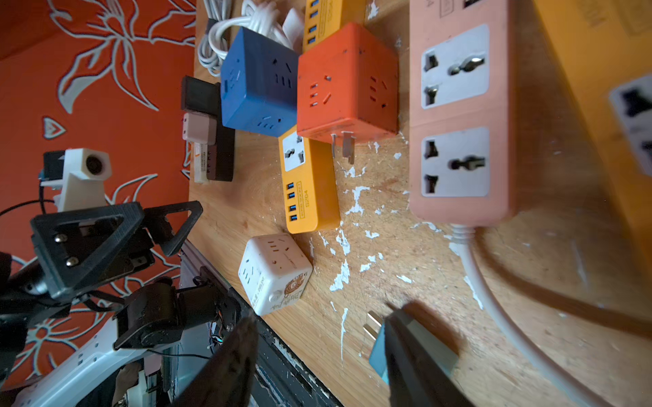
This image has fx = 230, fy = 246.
With respect to the gripper tips, the lateral displacement of the blue cube socket is 4.9 cm left.
The TCP, moving up or down in the tool frame to center on the orange cube, needs to go 8.5 cm up.
The Euclidean distance from the gripper fingertips to the plug located at (275, 270) is 13.5 cm.
Viewed through the wrist-mounted camera, the blue cube socket is displaced vertically from the gripper's boresight by 9.5 cm up.
Measured left/right from the fingertips, the orange cube sits 1.7 cm right.
The fingertips would come level with the blue cube socket after a forward move of 15.0 cm.
